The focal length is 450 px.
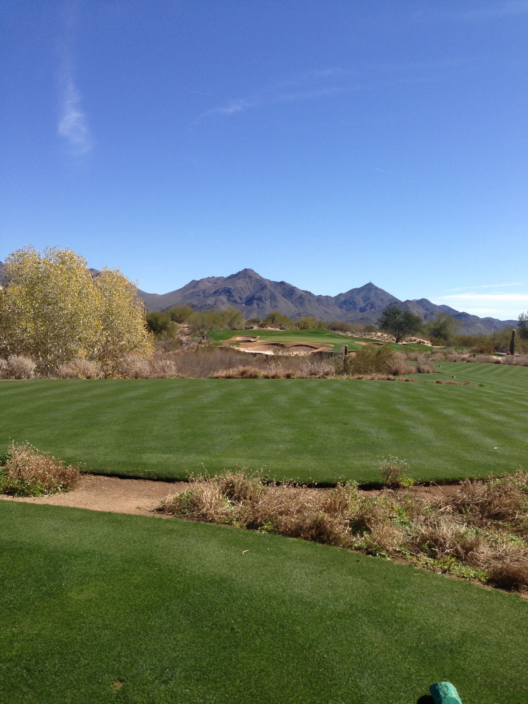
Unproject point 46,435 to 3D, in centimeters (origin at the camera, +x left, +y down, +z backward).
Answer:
(478, 183, -979)

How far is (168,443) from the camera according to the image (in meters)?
9.45

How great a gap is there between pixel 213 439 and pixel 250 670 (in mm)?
6413

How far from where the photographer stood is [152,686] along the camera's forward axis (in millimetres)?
3145

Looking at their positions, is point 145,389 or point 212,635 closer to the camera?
point 212,635

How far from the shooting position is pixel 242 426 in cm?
1063

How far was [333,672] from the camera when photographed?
333cm

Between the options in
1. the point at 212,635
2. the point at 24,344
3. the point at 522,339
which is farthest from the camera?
the point at 522,339

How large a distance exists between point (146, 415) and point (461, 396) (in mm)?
10378

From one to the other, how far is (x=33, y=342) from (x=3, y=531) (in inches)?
833

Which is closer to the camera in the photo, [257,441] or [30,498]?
[30,498]

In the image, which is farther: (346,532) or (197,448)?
(197,448)

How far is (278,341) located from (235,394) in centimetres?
4298

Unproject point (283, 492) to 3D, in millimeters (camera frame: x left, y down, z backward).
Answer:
(-288, 2079, -6621)

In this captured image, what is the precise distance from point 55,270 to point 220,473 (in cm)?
2075

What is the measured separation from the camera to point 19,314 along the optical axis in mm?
24359

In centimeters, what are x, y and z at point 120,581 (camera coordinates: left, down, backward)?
(140, 224, -436)

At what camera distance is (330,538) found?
572cm

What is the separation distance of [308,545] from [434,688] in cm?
296

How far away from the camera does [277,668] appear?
3.35m

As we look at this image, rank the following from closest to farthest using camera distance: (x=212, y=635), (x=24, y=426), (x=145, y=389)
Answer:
(x=212, y=635) < (x=24, y=426) < (x=145, y=389)

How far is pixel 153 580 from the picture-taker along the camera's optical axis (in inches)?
173

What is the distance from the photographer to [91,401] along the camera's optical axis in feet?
42.7
